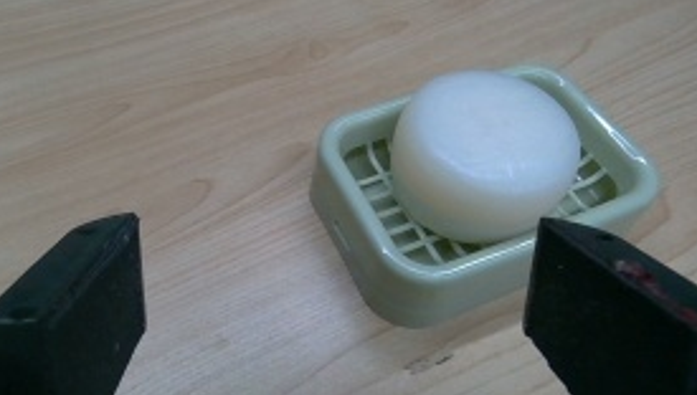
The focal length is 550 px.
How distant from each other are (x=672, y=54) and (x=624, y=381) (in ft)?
1.008

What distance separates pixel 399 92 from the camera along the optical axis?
0.950ft

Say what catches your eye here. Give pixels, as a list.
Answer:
- slatted grid floor (394, 219)

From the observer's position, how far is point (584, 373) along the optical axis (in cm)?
8.7

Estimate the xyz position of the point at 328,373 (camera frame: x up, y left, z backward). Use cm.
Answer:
(-6.4, 0.8, -19.7)

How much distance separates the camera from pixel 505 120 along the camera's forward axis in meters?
0.208

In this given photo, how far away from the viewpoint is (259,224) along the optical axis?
232 millimetres

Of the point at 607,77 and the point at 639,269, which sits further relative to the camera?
the point at 607,77

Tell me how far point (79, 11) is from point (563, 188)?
0.879ft

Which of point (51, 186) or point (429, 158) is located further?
point (51, 186)

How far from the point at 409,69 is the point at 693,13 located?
187mm

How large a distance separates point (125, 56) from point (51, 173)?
82 millimetres

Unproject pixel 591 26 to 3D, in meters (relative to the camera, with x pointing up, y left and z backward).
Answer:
(0.099, -0.139, -0.341)

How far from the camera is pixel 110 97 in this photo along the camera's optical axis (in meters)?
0.264

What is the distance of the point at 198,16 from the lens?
1.014ft

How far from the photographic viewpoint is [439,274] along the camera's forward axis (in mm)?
190

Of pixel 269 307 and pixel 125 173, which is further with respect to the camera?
pixel 125 173

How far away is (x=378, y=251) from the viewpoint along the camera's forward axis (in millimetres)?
194
